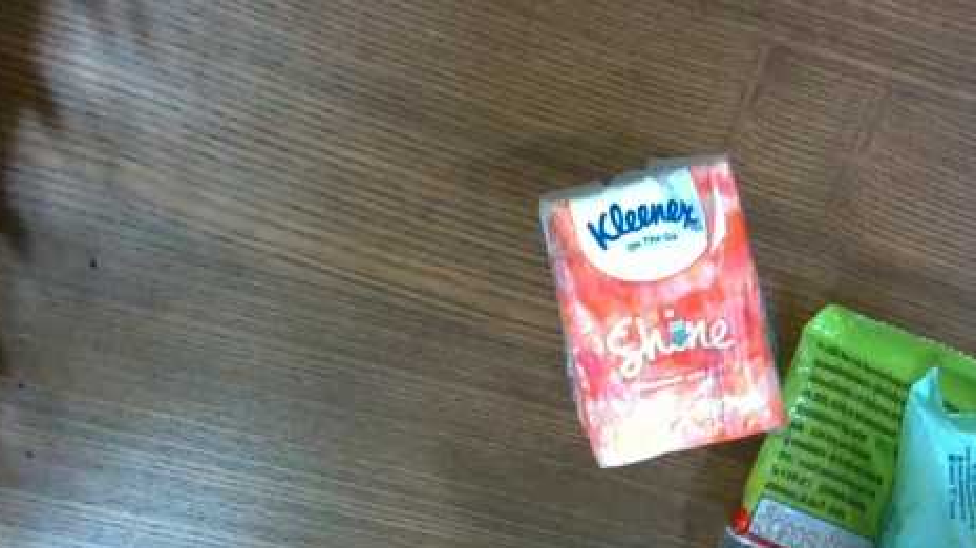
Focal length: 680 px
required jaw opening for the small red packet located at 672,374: 5 centimeters.
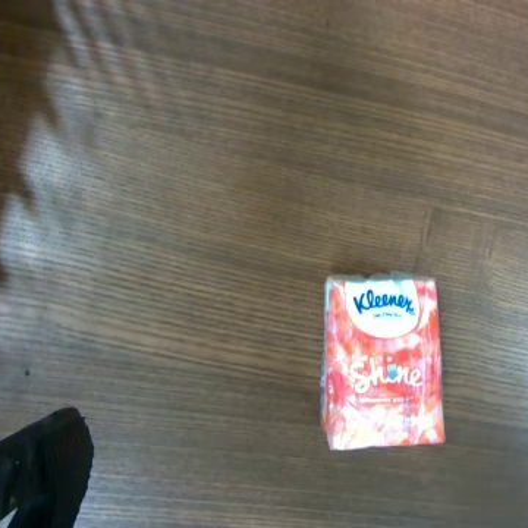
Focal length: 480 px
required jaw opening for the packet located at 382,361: 5 centimeters.
